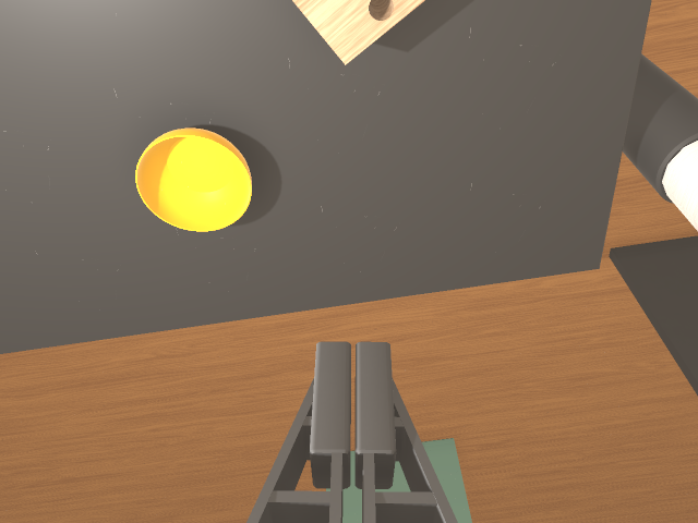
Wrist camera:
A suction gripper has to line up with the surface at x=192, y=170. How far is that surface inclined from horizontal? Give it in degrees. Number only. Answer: 0
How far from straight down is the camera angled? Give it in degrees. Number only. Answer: 40
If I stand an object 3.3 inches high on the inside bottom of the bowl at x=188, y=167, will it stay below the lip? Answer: No
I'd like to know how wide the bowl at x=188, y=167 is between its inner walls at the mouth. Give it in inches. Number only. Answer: 4.1
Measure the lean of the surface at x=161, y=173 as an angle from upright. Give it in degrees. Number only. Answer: 46
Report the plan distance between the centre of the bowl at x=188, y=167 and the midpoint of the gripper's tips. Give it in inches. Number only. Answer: 8.7
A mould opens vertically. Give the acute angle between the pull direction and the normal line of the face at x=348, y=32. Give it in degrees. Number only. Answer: 0
